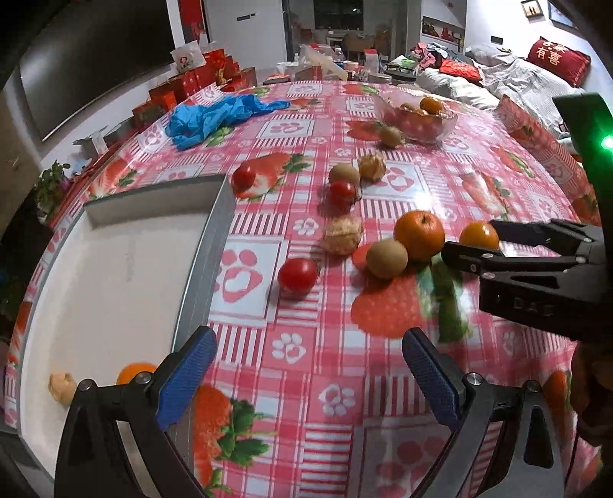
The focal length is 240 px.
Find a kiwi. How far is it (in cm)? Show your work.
Pixel: (386, 256)
Edge pixels: (380, 241), (394, 277)
Span in pixels = sqrt((394 - 380)**2 + (277 - 241)**2) = 39 px
Physical span ~ 2.5 cm
Depth = focal length * physical span / span in pixels = 240 * 2.5 / 39 = 15.4 cm
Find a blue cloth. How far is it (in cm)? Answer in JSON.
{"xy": [192, 123], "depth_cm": 31.7}
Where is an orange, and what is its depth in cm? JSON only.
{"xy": [418, 230], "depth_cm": 14.2}
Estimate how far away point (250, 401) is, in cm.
11.4
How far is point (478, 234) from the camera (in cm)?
13.8
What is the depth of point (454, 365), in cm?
7.2
